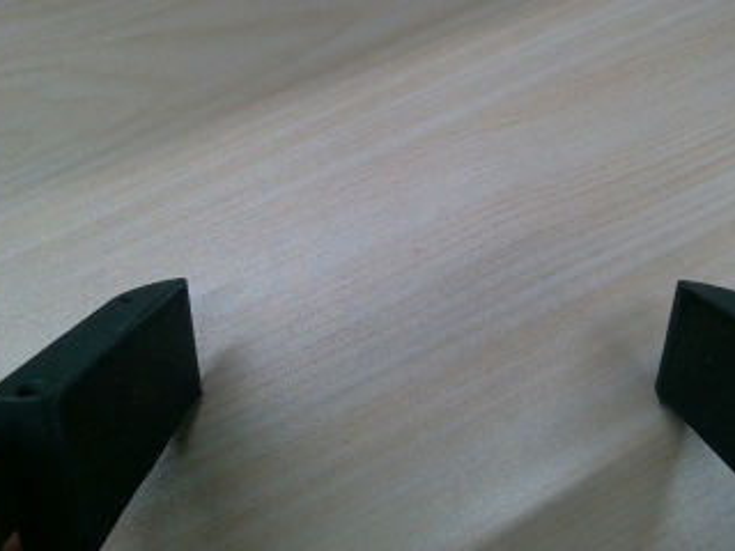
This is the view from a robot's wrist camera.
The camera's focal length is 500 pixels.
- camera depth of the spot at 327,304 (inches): 5.2
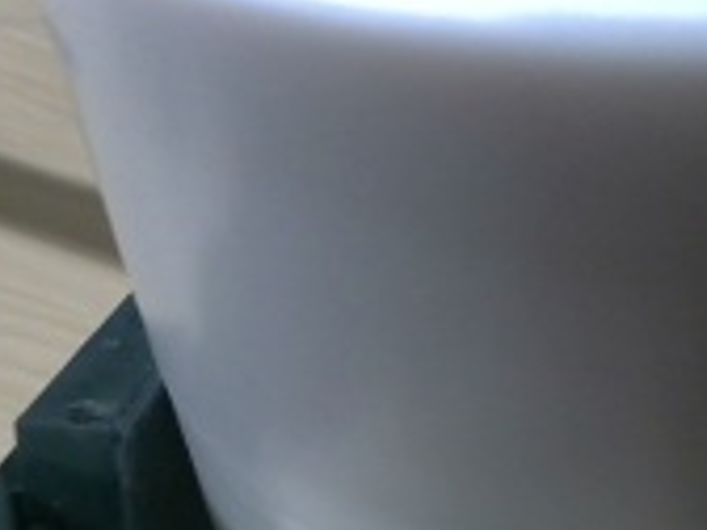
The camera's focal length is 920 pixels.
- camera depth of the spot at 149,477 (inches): 3.0
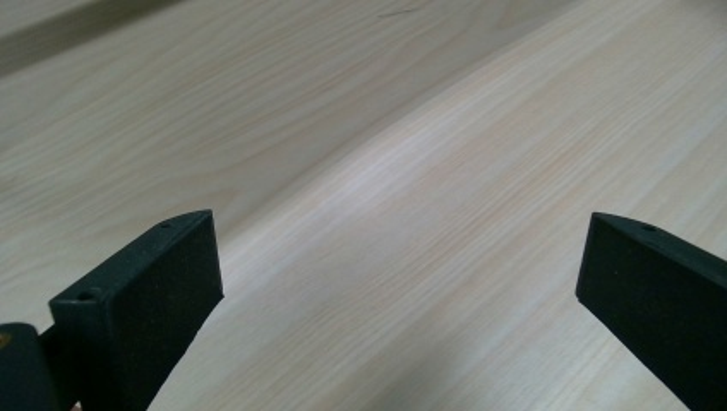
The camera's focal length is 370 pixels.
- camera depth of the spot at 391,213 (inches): 8.0
